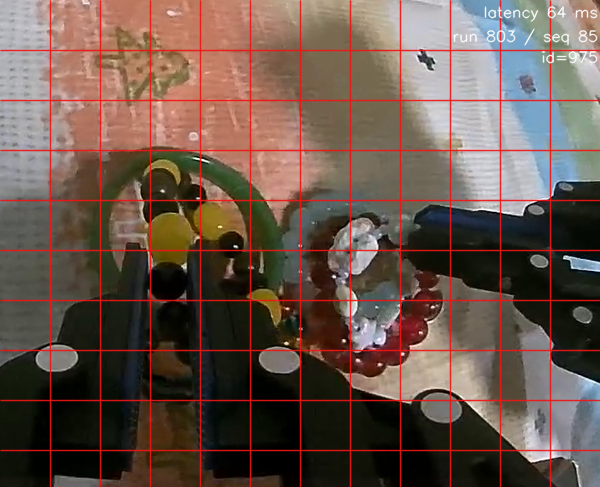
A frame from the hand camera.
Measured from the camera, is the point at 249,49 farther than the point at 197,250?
yes
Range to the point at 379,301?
22.4 centimeters
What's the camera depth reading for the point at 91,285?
16.5 centimeters
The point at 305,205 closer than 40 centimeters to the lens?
yes
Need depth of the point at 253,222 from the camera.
20.4 centimeters
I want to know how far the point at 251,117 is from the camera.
22.5 centimeters
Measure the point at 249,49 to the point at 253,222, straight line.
8.9 centimeters
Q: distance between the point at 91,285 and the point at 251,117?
10.4 centimeters
